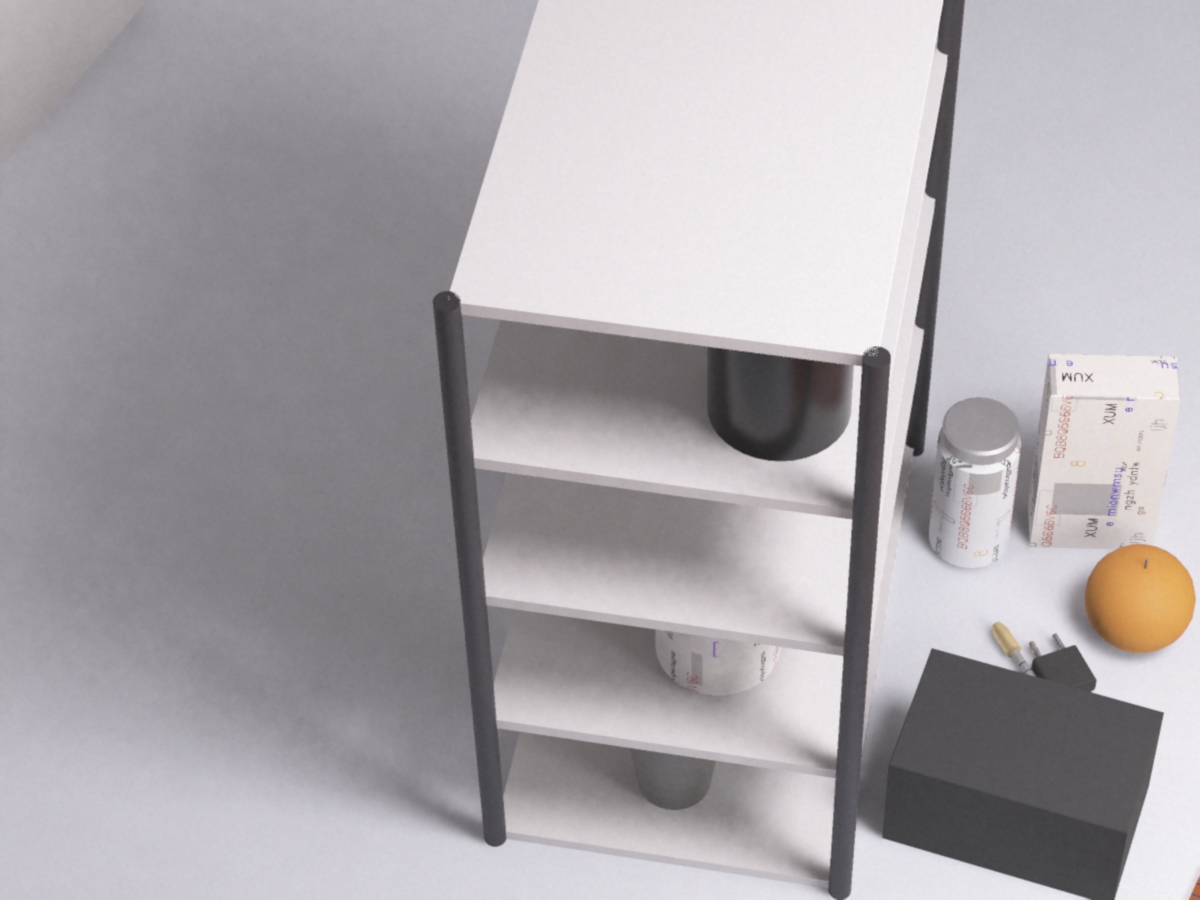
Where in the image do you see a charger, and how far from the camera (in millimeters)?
(1063, 666), 2235 millimeters

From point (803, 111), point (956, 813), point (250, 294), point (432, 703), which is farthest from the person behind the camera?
point (250, 294)

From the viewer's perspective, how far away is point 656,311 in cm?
173.2

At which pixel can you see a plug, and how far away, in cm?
(1010, 646), 225.2 cm

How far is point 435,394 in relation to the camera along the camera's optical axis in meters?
2.437

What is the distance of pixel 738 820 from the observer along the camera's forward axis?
85.18 inches

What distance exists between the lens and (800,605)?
194.0cm

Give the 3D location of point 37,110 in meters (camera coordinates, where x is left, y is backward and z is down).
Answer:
(0.482, -2.633, -0.291)

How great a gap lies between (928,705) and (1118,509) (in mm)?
263

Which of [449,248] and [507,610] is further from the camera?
[449,248]

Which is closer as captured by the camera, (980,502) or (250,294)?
(980,502)

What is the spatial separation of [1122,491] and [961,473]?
0.131 metres

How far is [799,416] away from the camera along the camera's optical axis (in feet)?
5.930

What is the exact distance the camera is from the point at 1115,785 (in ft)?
6.808

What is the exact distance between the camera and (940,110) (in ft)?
6.891

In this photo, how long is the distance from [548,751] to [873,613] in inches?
10.49

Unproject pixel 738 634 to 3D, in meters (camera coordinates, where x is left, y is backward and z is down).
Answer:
(-0.087, -1.930, 0.116)

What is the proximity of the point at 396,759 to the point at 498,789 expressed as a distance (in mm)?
128

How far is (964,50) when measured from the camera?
267.6cm
